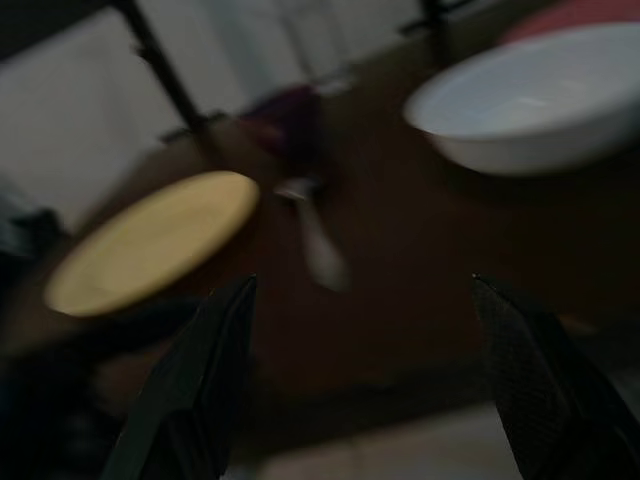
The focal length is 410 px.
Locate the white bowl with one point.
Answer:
(530, 101)

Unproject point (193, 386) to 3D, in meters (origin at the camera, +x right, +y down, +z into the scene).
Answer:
(-0.021, 0.025, 0.068)

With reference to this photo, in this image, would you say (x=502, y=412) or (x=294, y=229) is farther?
(x=294, y=229)

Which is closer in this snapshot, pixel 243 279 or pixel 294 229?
pixel 243 279

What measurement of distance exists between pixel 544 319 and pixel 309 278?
21.3 cm

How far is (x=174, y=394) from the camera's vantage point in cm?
6.6

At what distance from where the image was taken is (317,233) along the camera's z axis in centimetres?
33.0

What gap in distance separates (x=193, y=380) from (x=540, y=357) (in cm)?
6.2

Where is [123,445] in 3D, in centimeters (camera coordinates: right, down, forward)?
(-2.9, 3.2, 6.1)

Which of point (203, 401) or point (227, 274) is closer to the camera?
point (203, 401)

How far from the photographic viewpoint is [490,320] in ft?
0.320

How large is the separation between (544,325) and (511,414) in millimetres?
21

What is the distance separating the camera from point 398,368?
0.649 feet

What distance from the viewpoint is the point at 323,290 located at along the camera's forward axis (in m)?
0.271

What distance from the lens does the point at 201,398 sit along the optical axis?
2.66 inches

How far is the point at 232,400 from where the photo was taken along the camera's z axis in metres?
0.081

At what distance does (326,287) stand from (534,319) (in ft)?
0.642

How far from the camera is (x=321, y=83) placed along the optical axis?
687 mm
